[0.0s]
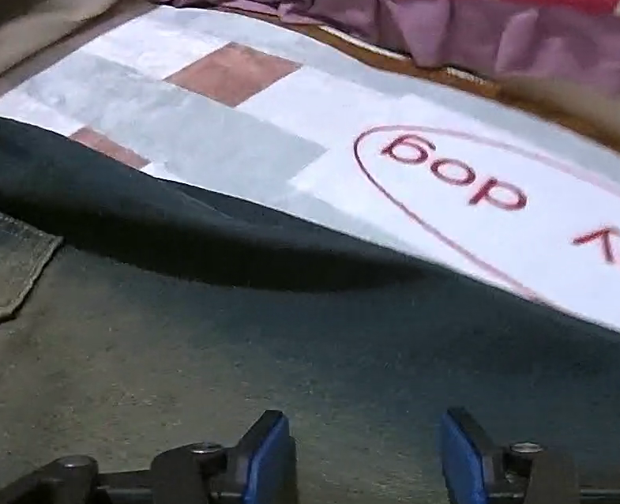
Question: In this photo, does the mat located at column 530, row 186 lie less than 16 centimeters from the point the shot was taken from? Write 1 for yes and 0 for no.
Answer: 0

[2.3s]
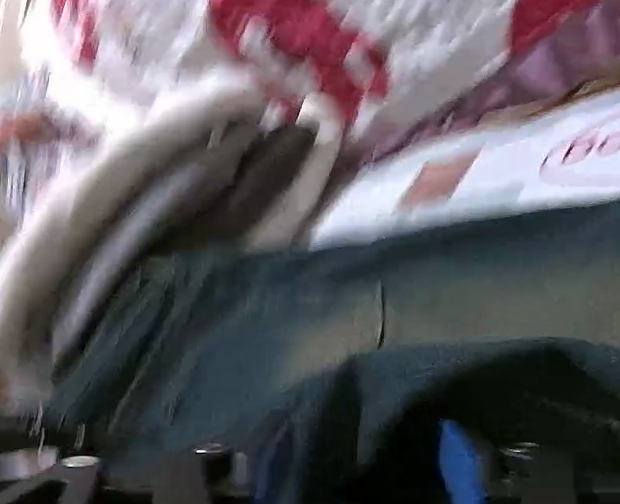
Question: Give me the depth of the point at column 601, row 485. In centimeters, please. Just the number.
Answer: 7.7

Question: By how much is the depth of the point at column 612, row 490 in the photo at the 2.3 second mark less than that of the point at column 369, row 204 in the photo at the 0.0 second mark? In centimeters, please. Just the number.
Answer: 20.1

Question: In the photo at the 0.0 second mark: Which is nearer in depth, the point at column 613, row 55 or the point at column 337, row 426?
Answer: point at column 337, row 426

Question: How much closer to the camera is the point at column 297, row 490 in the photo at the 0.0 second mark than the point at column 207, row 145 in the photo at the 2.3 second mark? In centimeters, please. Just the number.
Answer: 41.4

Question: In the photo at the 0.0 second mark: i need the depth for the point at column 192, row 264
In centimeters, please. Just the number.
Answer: 18.2

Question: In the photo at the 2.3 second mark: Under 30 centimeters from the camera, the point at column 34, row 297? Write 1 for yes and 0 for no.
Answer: 0

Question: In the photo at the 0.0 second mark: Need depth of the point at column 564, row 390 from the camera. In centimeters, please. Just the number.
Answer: 15.0

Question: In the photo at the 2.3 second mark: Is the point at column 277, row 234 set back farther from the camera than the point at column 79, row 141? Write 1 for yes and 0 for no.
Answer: 0

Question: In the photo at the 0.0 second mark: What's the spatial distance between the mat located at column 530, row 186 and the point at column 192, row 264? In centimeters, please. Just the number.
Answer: 18.3

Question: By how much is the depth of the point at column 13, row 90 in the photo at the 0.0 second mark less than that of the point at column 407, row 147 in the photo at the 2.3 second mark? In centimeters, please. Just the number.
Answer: 20.7

